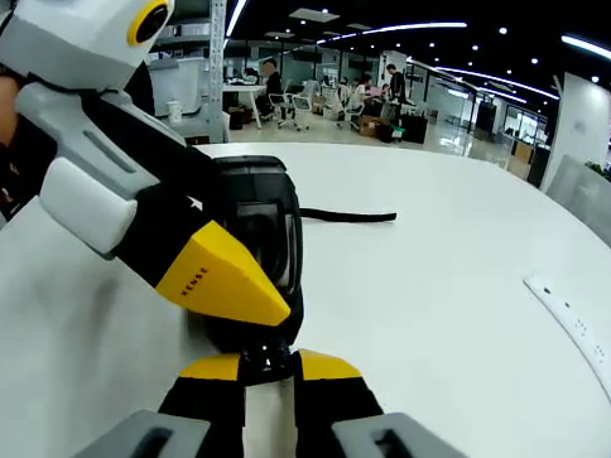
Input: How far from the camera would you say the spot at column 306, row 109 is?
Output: 177.2 inches
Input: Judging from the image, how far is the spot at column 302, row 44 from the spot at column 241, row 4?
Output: 73.3 inches
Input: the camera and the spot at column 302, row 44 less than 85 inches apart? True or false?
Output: false
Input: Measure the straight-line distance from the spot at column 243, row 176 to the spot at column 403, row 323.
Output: 5.2 inches
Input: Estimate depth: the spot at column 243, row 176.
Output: 4.5 inches
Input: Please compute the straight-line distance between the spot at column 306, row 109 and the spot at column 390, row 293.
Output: 191.1 inches
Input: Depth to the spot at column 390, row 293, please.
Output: 7.1 inches
